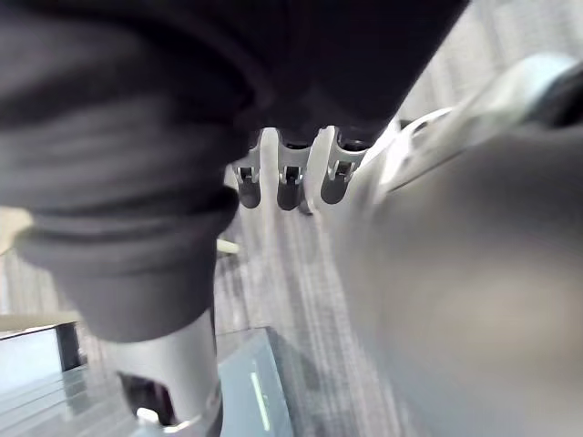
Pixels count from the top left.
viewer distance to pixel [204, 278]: 0.067 m.
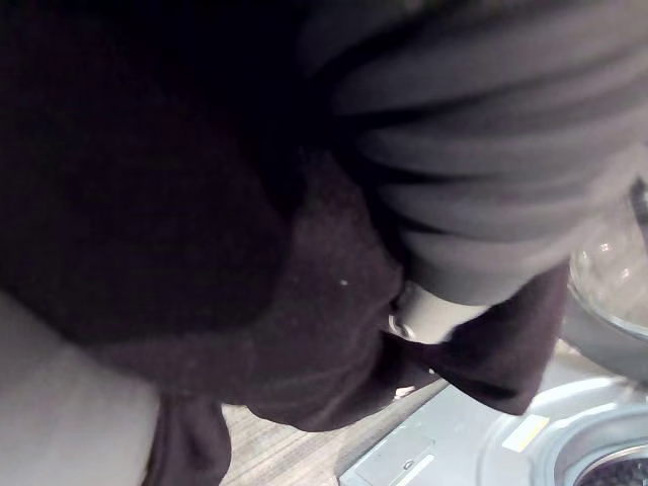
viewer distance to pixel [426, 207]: 0.071 m.
